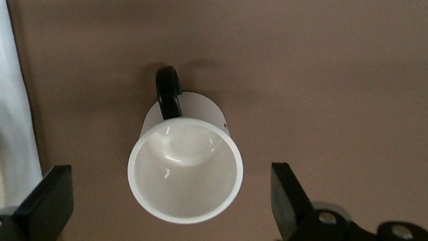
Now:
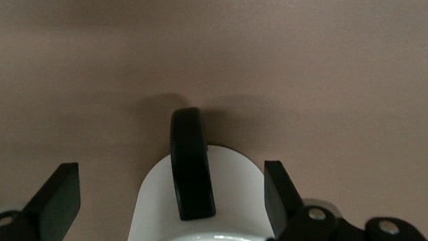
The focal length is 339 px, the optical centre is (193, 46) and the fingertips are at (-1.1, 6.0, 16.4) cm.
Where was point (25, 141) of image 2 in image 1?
[71, 101]
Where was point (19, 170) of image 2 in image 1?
[68, 120]
